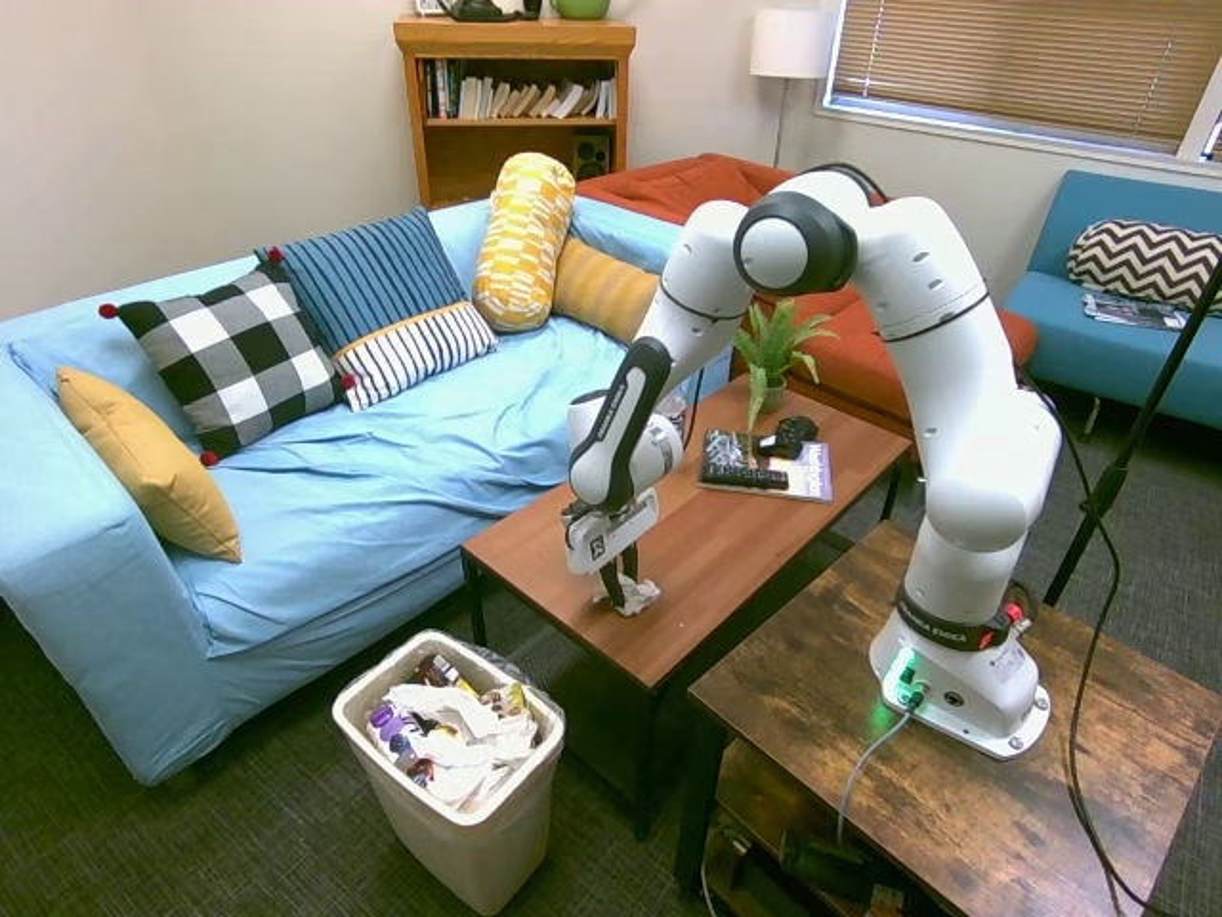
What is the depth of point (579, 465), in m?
0.996
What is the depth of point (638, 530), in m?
1.209
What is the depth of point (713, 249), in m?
0.845
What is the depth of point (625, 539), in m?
1.184
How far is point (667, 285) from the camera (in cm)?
90.6
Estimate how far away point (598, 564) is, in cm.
113.6
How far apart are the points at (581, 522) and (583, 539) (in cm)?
2.8
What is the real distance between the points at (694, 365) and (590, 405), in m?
0.207
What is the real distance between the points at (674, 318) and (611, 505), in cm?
25.7
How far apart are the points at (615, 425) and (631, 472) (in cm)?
6.8
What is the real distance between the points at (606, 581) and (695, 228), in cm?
57.0
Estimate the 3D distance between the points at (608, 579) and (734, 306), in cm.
49.6
